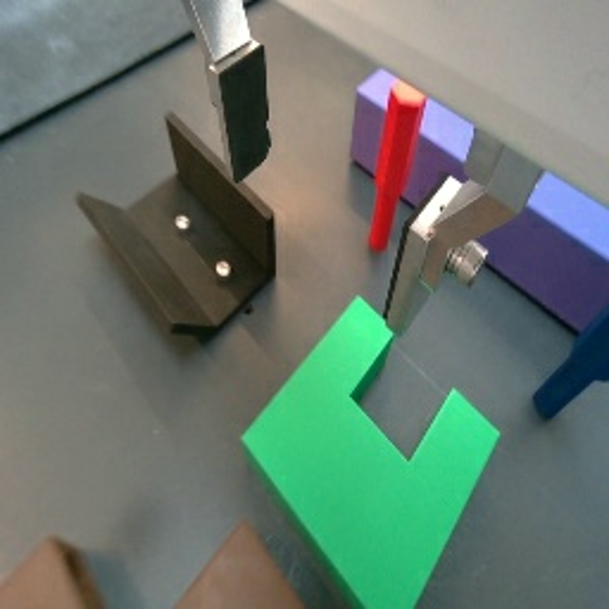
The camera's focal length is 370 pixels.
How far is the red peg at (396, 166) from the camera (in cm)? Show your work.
True size ≈ 2.0 cm
Opposite edges: (377, 163), (408, 169)
Size in pixels = sqrt((408 - 377)^2 + (169 - 163)^2) = 32 px
Depth = focal length * true size / size in pixels = 370 * 2.0 / 32 = 23.1 cm
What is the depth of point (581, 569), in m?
0.199
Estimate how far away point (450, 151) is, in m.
0.267
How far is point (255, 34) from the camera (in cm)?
44.3
